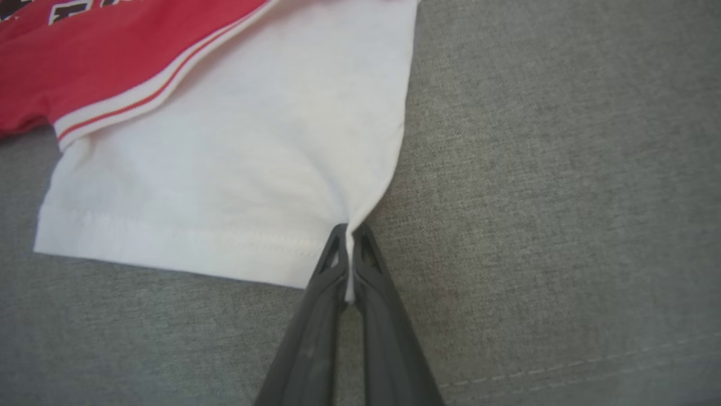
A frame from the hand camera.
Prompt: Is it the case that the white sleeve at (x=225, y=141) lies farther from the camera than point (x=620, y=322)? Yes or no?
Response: yes

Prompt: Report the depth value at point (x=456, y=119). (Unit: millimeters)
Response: 99 mm

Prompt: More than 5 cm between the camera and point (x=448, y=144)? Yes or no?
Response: yes

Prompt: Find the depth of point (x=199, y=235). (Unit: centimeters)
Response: 10.3 cm

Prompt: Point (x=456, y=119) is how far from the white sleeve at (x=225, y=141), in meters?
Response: 0.088 m

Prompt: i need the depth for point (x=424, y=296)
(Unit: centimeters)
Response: 9.0 cm

